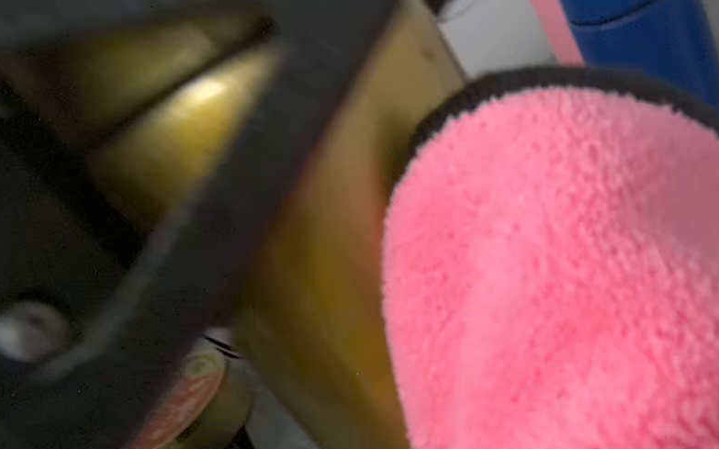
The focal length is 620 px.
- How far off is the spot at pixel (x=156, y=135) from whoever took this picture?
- 0.098 meters
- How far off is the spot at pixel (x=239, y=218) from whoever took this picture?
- 0.088 meters
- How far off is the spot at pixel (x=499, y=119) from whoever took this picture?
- 0.074 meters
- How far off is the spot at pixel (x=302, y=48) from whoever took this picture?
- 0.080 meters
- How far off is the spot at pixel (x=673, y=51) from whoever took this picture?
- 0.259 meters
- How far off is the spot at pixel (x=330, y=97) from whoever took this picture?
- 0.082 meters
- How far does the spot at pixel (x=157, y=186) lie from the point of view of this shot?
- 0.102 meters
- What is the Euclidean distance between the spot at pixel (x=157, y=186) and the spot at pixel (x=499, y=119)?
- 0.053 meters
